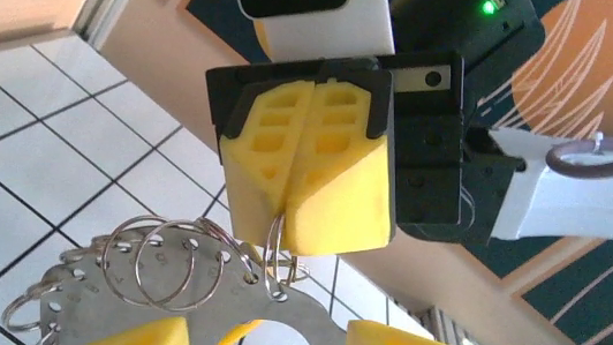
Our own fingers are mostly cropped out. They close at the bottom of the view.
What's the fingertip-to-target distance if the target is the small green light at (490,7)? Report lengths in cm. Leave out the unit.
20.1
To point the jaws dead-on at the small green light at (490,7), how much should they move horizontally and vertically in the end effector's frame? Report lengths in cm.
right by 10.8, up by 4.7
